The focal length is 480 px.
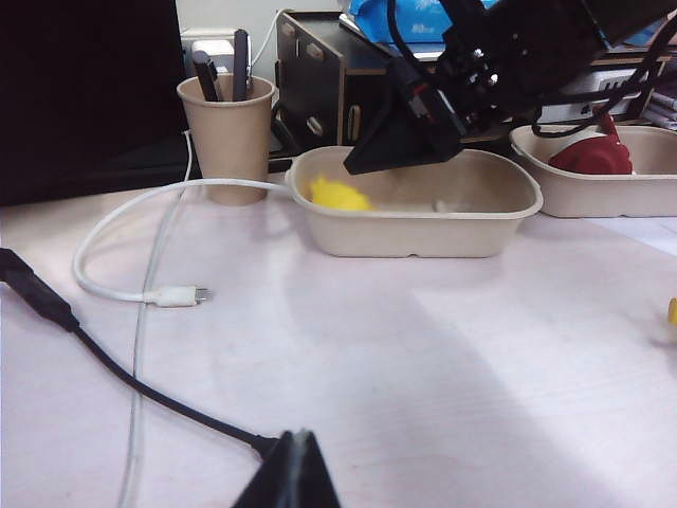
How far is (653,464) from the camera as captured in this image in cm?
23.0

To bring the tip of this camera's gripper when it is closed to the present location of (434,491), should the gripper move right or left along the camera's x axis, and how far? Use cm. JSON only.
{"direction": "right", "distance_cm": 4.8}

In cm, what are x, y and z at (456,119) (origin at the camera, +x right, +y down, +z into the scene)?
(5.6, -7.0, 24.8)

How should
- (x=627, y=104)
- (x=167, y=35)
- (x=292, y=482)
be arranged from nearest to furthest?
(x=292, y=482) < (x=167, y=35) < (x=627, y=104)

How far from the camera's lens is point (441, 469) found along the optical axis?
0.224m

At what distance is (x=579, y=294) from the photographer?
33.4cm

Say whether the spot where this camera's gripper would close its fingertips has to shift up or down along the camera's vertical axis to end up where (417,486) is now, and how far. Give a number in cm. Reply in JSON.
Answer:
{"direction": "down", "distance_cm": 6.6}

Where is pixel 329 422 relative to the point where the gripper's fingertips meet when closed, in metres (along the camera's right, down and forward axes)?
(0.000, 0.046, 0.146)

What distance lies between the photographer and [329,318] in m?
0.303

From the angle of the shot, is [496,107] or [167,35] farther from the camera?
[167,35]

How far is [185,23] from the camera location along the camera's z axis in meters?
0.497

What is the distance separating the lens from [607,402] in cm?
25.9

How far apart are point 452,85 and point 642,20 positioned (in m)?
0.090

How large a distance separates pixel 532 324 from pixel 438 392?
8.9cm

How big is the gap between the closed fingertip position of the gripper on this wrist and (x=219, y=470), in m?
0.145

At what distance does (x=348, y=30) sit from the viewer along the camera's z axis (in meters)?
0.461

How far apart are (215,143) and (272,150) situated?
0.126 meters

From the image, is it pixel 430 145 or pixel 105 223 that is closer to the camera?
pixel 430 145

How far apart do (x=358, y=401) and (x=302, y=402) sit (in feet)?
0.096

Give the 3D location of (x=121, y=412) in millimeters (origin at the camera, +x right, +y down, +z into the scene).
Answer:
(-113, 78, 240)

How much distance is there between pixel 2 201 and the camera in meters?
0.310

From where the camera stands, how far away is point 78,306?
0.981 ft

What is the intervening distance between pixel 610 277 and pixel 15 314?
396 millimetres

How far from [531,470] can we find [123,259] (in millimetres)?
286

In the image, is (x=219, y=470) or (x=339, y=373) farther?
(x=339, y=373)

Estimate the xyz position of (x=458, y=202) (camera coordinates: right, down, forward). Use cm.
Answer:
(9.6, -4.6, 41.7)

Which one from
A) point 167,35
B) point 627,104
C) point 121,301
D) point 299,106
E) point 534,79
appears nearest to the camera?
point 534,79
